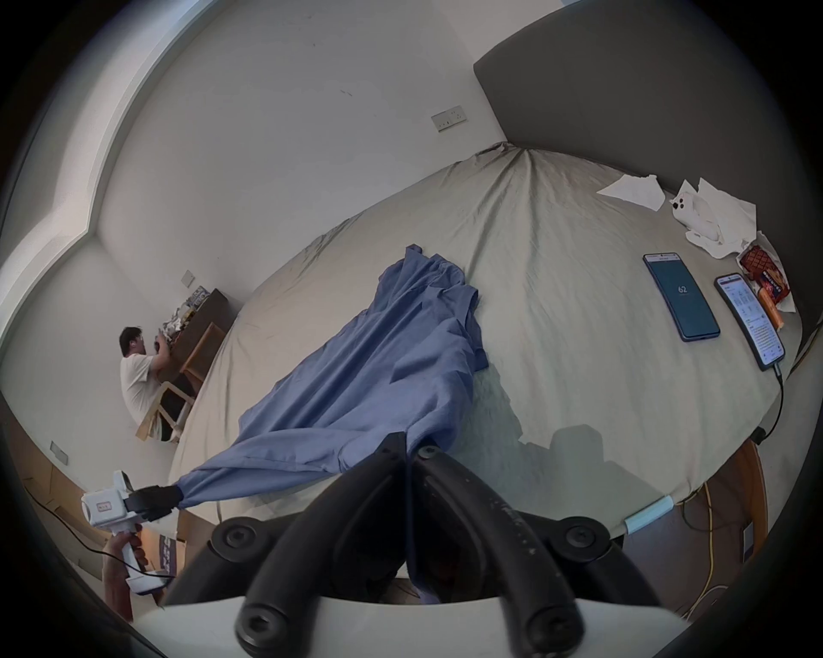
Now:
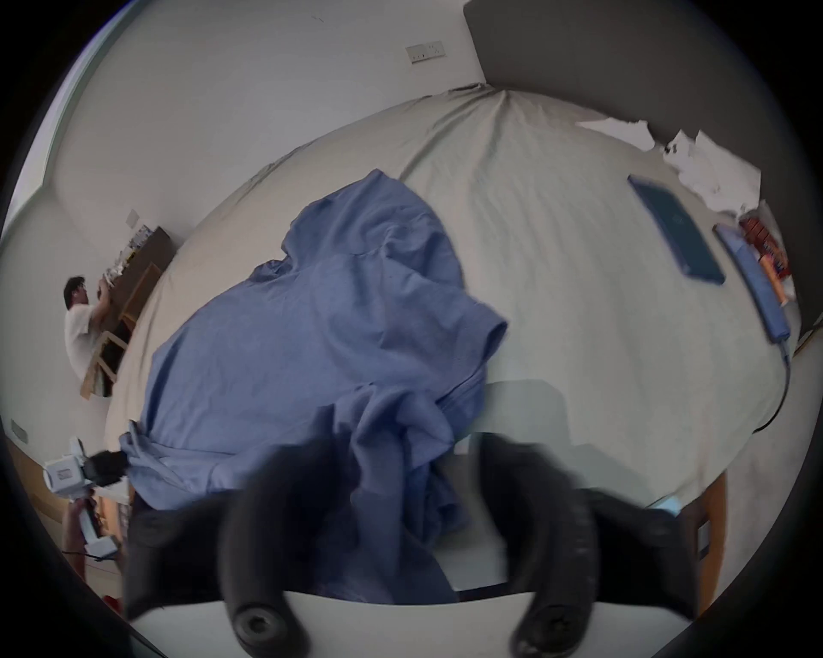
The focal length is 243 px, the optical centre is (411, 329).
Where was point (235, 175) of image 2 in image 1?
[290, 245]
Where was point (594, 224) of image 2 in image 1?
[615, 317]
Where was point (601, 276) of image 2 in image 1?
[618, 361]
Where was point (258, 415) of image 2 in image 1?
hidden
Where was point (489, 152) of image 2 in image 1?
[533, 248]
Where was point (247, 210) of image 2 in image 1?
[317, 288]
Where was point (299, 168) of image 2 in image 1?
[359, 248]
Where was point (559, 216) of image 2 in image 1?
[590, 315]
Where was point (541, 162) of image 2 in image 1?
[574, 256]
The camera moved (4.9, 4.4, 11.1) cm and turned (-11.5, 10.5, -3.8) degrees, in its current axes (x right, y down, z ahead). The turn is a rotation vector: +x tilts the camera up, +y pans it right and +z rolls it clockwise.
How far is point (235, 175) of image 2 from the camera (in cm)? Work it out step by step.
Match in image 1: (290, 245)
Lens distortion: too large to triangulate
Depth by eye ≈ 98.0 cm
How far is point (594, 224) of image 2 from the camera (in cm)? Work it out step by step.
Match in image 1: (615, 317)
Lens distortion: too large to triangulate
Depth by eye ≈ 17.0 cm
